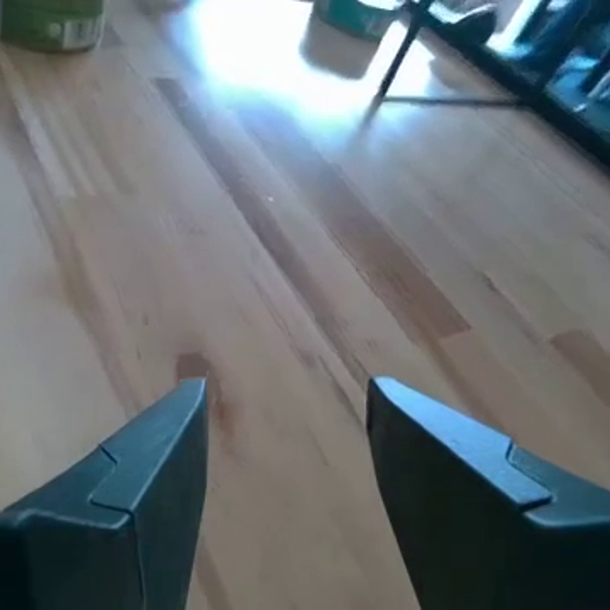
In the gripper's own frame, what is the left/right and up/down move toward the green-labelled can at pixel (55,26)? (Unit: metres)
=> 0.123 metres to the left, 0.097 metres up
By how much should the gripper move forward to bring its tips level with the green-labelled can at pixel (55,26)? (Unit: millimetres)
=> 260 millimetres
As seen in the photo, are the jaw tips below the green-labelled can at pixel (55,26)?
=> yes
